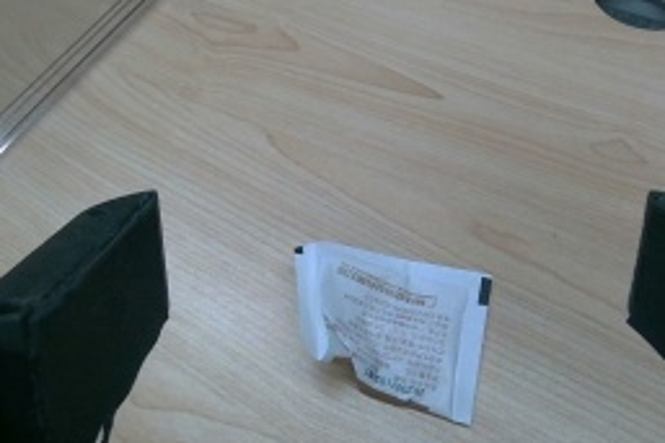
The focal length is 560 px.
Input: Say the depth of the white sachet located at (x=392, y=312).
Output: 18.5 centimetres
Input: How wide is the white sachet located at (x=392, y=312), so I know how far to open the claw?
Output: 5.8 centimetres
